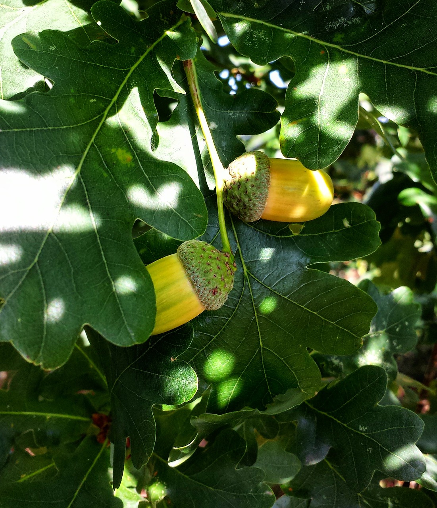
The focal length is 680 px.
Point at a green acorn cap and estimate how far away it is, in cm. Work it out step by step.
Position in the image: (248, 186)
Edge pixels: (242, 220), (253, 152)
Span in the image = √((253 - 242)² + (220 - 152)²) = 69 px
Actual span ≈ 1.8 cm
Depth = focal length × actual span / span in the image = 680 × 1.8 / 69 = 17.7 cm
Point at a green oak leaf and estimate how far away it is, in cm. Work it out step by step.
Position in the image: (283, 308)
Edge pixels: (208, 411), (358, 204)
Span in the image = √((358 - 208)² + (411 - 204)²) = 256 px
Actual span ≈ 6.9 cm
Depth = focal length × actual span / span in the image = 680 × 6.9 / 256 = 18.3 cm
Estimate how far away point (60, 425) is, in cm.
21.9
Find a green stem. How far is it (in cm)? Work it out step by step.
Position in the image: (210, 150)
Edge pixels: (189, 60), (232, 261)
Span in the image = √((232 - 189)² + (261 - 60)²) = 206 px
Actual span ≈ 5.4 cm
Depth = focal length × actual span / span in the image = 680 × 5.4 / 206 = 17.8 cm
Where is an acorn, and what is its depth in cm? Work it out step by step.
Position in the image: (276, 189)
Edge pixels: (225, 183), (333, 197)
Span in the image = √((333 - 225)² + (197 - 183)²) = 109 px
Actual span ≈ 2.9 cm
Depth = focal length × actual span / span in the image = 680 × 2.9 / 109 = 18.1 cm
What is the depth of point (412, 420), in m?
0.199
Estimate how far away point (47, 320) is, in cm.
14.5
